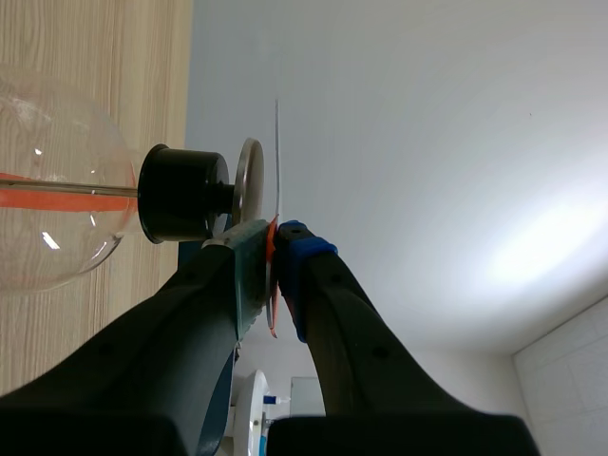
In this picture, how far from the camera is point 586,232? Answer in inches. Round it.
59

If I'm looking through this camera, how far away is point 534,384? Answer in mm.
2359

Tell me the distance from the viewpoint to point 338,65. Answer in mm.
1005

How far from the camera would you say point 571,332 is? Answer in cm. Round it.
209

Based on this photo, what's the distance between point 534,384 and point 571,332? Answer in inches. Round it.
20

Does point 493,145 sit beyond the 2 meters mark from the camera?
no

